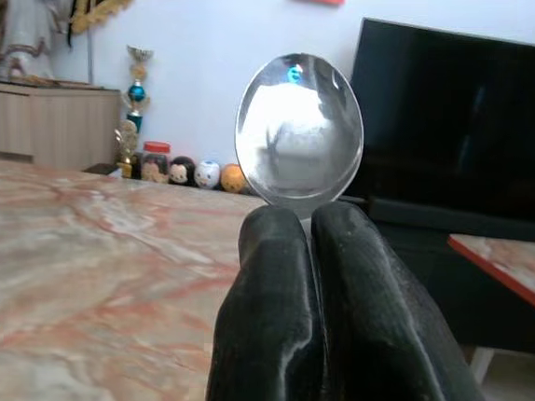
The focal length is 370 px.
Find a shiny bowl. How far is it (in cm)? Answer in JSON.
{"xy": [298, 129], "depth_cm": 11.8}
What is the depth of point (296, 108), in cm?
11.9
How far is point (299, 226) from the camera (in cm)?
8.9
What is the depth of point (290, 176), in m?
0.116
